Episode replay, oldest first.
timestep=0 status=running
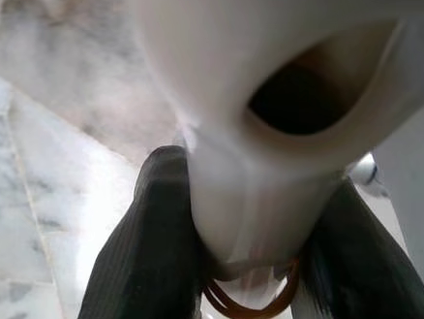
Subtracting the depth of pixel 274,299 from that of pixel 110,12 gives 51 centimeters.
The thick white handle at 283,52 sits 5 centimeters from the camera.
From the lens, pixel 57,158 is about 68 centimeters away.
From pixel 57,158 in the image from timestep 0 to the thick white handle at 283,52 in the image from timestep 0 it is 69 centimeters.
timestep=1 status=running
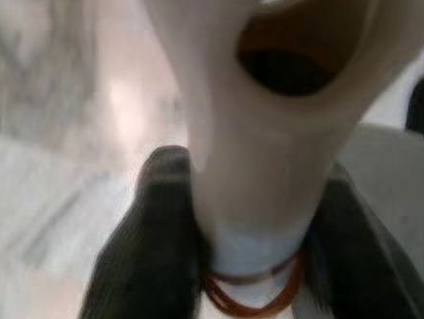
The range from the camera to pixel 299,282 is 7 centimeters.
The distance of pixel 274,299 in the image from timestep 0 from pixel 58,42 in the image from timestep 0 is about 63 centimeters.
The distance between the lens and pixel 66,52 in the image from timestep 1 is 60 centimeters.
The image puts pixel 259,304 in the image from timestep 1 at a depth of 8 centimeters.
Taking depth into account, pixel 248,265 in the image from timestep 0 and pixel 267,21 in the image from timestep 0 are 4 centimeters apart.
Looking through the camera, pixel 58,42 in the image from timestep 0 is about 61 centimeters away.
